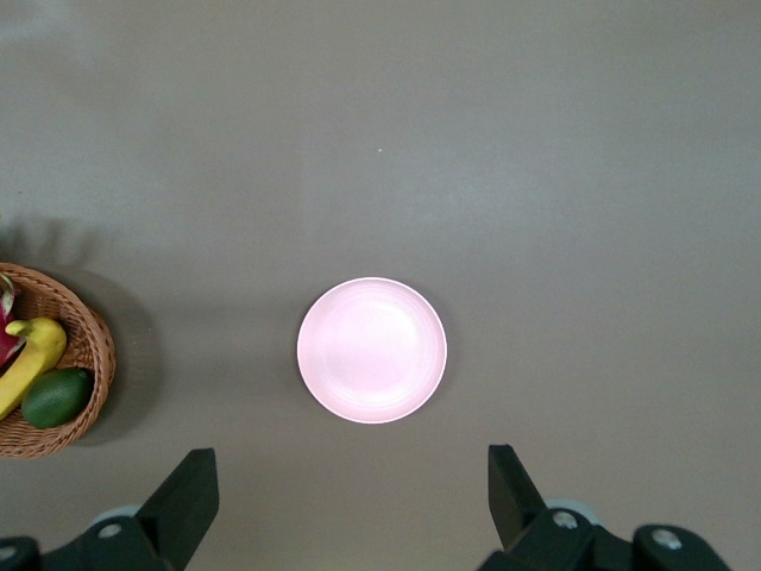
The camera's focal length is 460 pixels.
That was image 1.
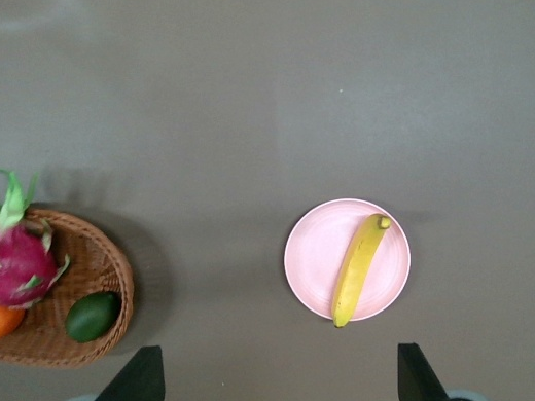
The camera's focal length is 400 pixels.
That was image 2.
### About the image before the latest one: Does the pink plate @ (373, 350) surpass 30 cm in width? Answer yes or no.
no

